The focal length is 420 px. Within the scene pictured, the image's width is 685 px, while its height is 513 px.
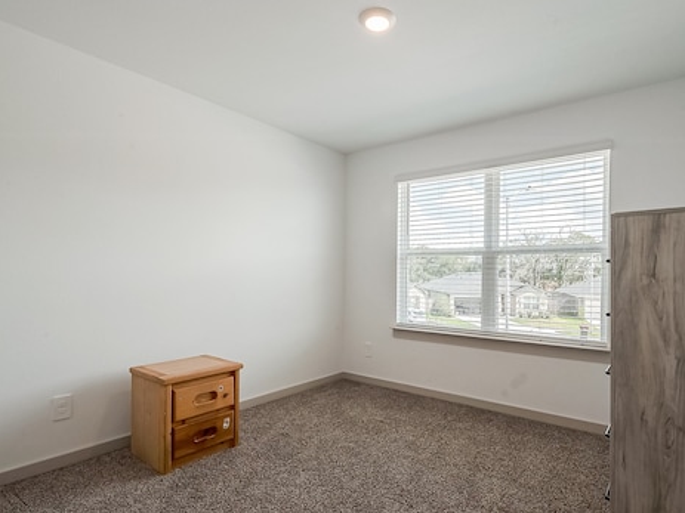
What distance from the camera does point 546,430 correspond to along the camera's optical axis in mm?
3031

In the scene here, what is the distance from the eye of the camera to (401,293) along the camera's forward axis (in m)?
4.24

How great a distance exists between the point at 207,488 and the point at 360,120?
2.93m

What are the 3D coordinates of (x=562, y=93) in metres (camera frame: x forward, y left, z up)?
(2.96, -1.64, 1.21)

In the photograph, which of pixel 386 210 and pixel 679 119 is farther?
pixel 386 210

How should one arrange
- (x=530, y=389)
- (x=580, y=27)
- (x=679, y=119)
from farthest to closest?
1. (x=530, y=389)
2. (x=679, y=119)
3. (x=580, y=27)

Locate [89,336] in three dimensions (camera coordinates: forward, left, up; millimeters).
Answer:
(2789, 1565, -493)

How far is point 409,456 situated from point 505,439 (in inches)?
29.2

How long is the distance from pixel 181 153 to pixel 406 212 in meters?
2.13

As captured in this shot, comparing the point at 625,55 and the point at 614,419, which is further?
the point at 625,55

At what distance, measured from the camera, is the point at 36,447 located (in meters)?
2.58

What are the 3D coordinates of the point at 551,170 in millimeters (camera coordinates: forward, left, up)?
(3243, -1689, 695)

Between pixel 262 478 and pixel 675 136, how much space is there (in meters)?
3.42

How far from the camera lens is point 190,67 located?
2.85 meters

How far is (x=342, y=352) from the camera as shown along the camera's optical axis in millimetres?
4638

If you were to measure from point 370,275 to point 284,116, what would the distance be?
5.92ft

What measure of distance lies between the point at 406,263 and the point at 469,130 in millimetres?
1422

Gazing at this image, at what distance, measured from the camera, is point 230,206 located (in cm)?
359

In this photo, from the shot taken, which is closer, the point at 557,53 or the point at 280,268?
the point at 557,53

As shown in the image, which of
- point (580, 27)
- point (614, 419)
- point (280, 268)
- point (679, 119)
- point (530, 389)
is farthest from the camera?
point (280, 268)

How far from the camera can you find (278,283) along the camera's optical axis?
4.00 metres

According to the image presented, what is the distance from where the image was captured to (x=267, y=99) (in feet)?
10.9

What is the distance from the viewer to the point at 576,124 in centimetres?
308
